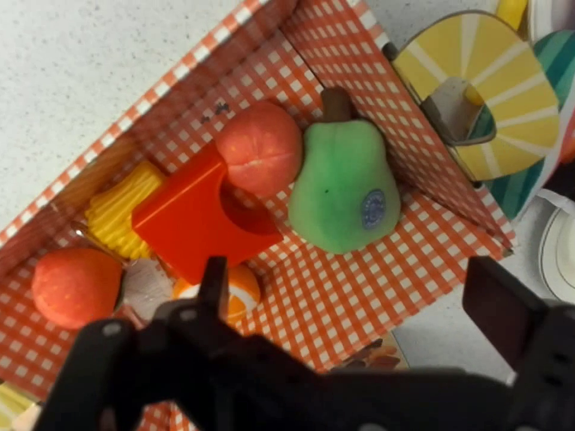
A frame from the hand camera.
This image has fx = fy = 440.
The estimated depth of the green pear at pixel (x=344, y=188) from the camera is 0.243 metres.
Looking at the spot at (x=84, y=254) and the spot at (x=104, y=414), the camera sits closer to the spot at (x=104, y=414).
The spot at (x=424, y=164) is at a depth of 0.239 metres.
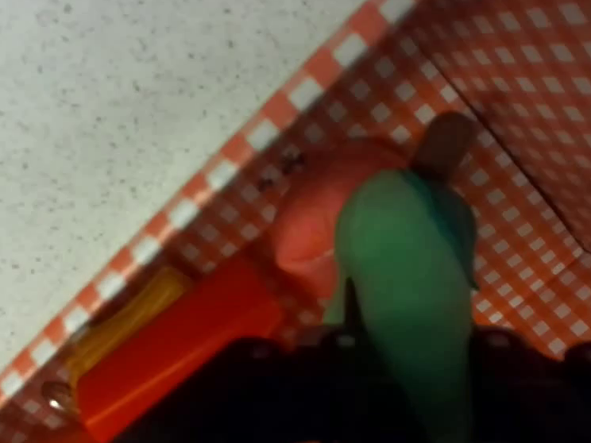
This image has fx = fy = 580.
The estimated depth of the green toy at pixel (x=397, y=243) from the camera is 0.143 metres.
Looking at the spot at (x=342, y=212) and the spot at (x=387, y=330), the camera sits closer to the spot at (x=387, y=330).
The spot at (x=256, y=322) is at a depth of 0.184 metres.
